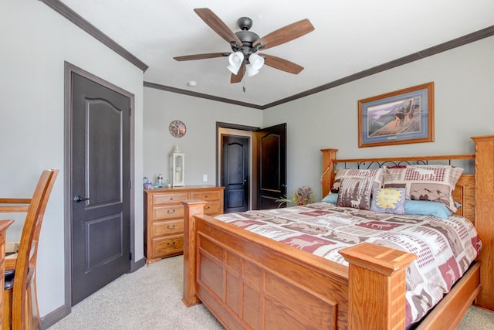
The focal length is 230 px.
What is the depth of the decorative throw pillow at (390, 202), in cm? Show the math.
Edges: (371, 201), (405, 201)
True size ≈ 32.8 cm
Size in pixels = 405 − 371 = 34 px
Depth = focal length × true size ÷ size in pixels = 230 × 32.8 ÷ 34 = 221.9 cm
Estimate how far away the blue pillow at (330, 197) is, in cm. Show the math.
Edges: (321, 200), (337, 200)
True size ≈ 19.8 cm
Size in pixels = 337 − 321 = 16 px
Depth = focal length × true size ÷ size in pixels = 230 × 19.8 ÷ 16 = 284.6 cm
